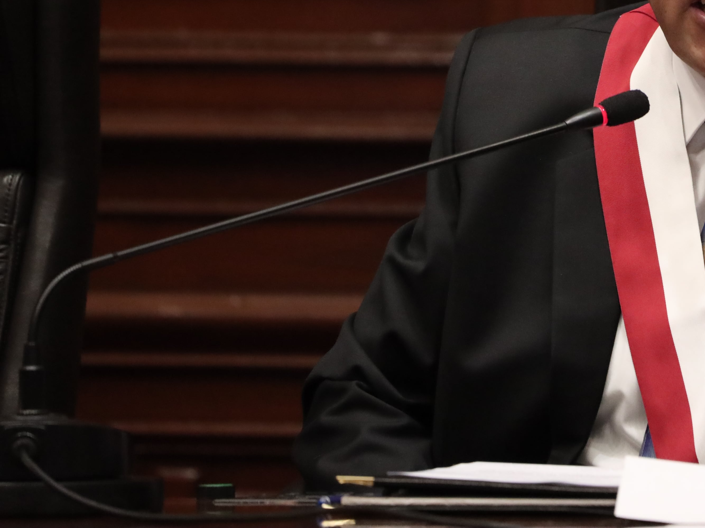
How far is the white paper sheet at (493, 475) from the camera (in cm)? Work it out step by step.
Opposite edges: (399, 472), (620, 482)
Physical size ≈ 16.6 cm
Apparent size = √((620 - 399)² + (482 - 472)²) = 221 px
Focal length ≈ 11780 px
Depth = focal length · physical size / apparent size = 11780 · 16.6 / 221 = 884.8 cm
